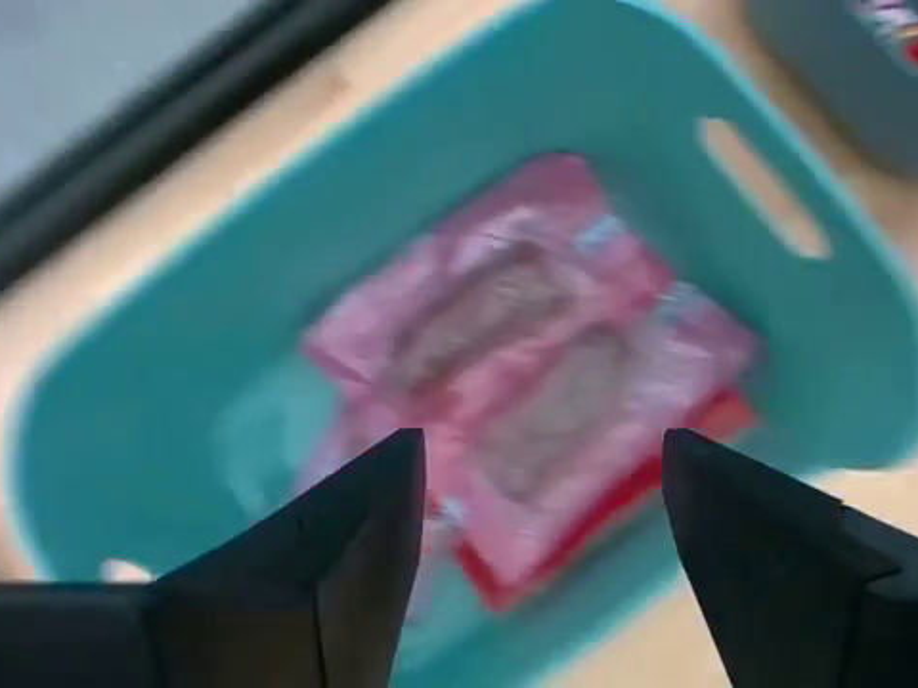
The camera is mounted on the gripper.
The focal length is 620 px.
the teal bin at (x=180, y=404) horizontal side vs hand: left
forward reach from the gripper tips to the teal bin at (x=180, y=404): 7.9 cm
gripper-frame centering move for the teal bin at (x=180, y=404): left by 11.0 cm, then down by 2.7 cm
